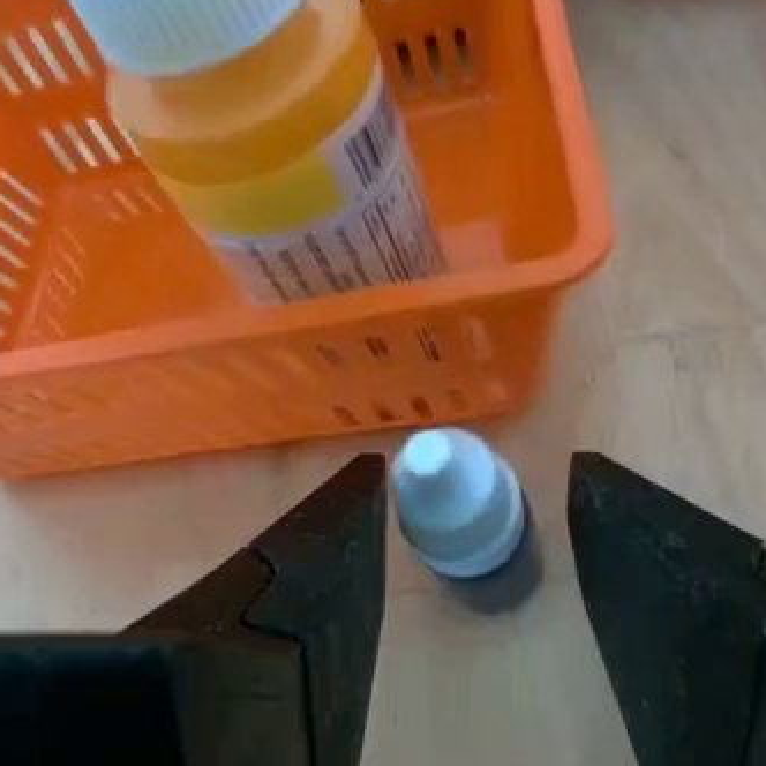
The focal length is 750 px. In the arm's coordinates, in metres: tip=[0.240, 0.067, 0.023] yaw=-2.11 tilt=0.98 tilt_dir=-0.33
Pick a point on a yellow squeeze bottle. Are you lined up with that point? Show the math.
Yellow squeeze bottle: at (257, 107)
Spot straight below the gripper: (473, 479)
Error right in the picture ~ -0.013 m
Error up in the picture ~ 0.025 m
Picture right, in the arm's axes = (cos(yaw), sin(yaw)) = (cos(-2.11), sin(-2.11)) = (-0.513, -0.858)
Picture up, in the arm's axes = (-sin(yaw), cos(yaw)) = (0.858, -0.513)
Move = error right * picture right + error up * picture up = -0.013 * (-0.513, -0.858) + 0.025 * (0.858, -0.513) = (0.028, -0.002) m
Target = tip + move = (0.240, 0.067) + (0.028, -0.002) = (0.268, 0.065) m
Distance to move = sqrt(0.028**2 + (-0.002)**2) = 0.028 m
Lined up (within 0.02 m)? 0.028 >= 0.02, so no
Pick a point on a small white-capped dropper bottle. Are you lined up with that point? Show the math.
Small white-capped dropper bottle: at (455, 508)
Spot straight below the gripper: (473, 479)
Error right in the picture ~ 0.000 m
Error up in the picture ~ -0.009 m
Picture right, in the arm's axes = (cos(yaw), sin(yaw)) = (cos(-2.11), sin(-2.11)) = (-0.513, -0.858)
Picture up, in the arm's axes = (-sin(yaw), cos(yaw)) = (0.858, -0.513)
Move = error right * picture right + error up * picture up = 0.000 * (-0.513, -0.858) + (-0.009) * (0.858, -0.513) = (-0.008, 0.005) m
Target = tip + move = (0.240, 0.067) + (-0.008, 0.005) = (0.232, 0.072) m
Distance to move = sqrt((-0.008)**2 + 0.005**2) = 0.009 m
Lined up (within 0.02 m)? 0.009 < 0.02, so yes
